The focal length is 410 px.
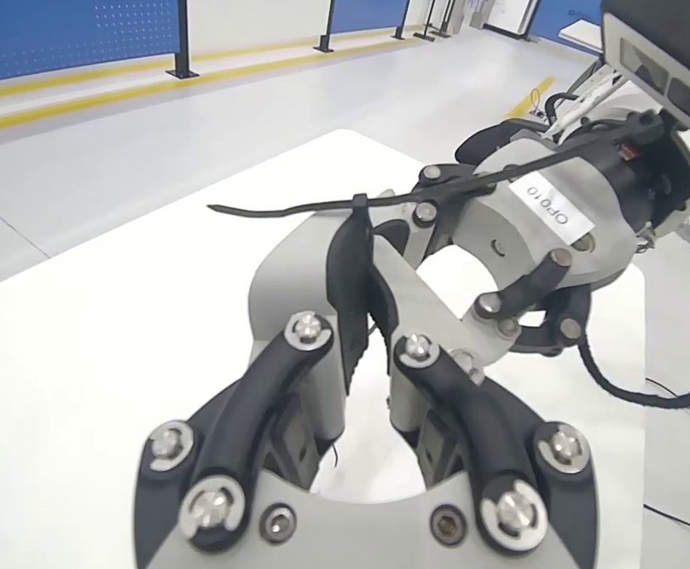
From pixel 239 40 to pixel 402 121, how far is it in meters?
1.202

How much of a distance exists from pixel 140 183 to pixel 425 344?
1757 mm

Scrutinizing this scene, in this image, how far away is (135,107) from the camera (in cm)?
198.2

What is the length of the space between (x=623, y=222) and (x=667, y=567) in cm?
120.6

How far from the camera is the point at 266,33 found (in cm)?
263.6

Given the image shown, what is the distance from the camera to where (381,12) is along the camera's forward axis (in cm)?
344.8

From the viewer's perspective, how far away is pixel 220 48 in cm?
242.3

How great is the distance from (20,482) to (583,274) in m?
0.368

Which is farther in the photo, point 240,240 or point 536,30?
point 536,30

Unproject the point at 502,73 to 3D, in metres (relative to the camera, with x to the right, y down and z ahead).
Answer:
(1.536, -2.046, 3.689)

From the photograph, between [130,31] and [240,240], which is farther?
[130,31]

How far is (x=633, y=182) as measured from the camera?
0.557 ft

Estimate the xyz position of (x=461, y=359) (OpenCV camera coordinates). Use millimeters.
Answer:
(26, 17, 92)

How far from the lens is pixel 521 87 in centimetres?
345.4

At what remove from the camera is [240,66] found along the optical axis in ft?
8.313

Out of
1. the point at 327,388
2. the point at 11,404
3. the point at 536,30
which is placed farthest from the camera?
the point at 536,30

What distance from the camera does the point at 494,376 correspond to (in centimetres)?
42.5

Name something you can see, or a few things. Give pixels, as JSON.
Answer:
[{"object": "black zip tie", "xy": [490, 177]}]
